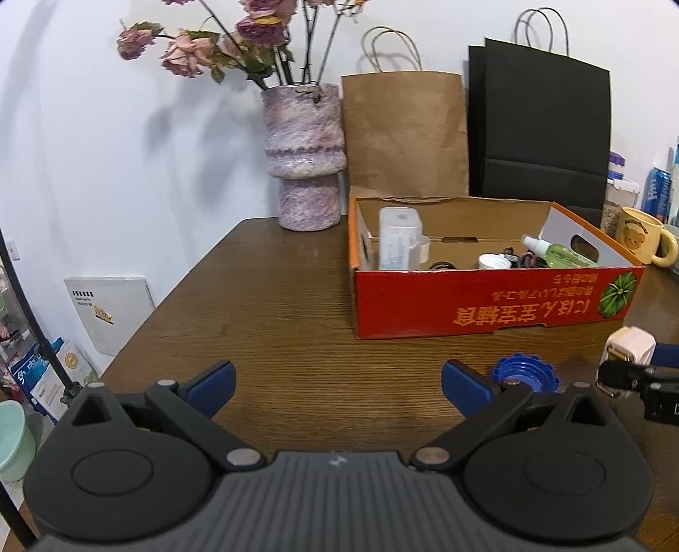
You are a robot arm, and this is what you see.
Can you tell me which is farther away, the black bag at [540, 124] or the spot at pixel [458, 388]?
the black bag at [540, 124]
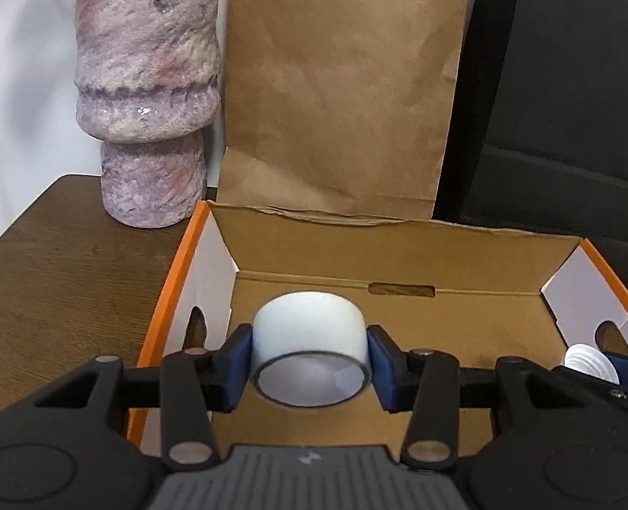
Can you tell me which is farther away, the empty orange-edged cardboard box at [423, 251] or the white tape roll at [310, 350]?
the empty orange-edged cardboard box
